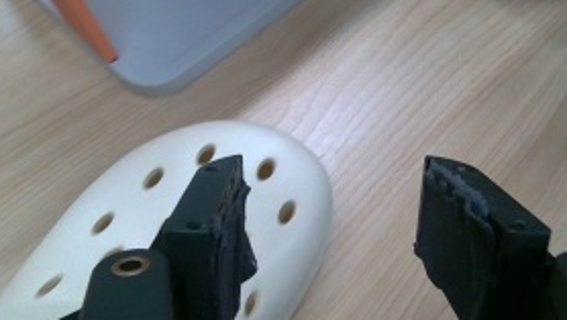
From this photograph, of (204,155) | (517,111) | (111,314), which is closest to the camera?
(111,314)

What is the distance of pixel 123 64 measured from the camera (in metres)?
0.250

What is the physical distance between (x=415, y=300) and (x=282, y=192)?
0.103 meters

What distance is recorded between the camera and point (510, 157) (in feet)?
0.862

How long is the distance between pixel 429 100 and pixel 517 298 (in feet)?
0.703

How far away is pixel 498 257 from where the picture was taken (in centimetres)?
7.3

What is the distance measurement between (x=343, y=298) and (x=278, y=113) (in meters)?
0.110

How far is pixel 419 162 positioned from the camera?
25.5 centimetres

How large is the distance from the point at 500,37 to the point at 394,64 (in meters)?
0.084

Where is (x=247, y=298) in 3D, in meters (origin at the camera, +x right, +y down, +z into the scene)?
(-0.012, 0.047, 0.148)

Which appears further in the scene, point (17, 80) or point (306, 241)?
point (17, 80)

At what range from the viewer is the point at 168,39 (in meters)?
0.262

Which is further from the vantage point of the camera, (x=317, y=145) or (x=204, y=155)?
(x=317, y=145)

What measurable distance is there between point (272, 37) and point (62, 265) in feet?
0.621

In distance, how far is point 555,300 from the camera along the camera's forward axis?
6.7 cm

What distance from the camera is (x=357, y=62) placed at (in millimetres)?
281

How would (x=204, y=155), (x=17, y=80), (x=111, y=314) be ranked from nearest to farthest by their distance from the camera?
(x=111, y=314) < (x=204, y=155) < (x=17, y=80)

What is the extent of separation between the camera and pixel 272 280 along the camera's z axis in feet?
0.502

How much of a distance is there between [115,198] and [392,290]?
14.1 cm

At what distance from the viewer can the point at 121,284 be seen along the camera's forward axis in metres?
0.066

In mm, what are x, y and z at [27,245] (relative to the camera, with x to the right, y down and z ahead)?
(-123, 41, 211)

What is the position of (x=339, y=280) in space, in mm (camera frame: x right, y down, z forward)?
(28, 61, 220)

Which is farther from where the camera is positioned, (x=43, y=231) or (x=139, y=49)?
(x=139, y=49)
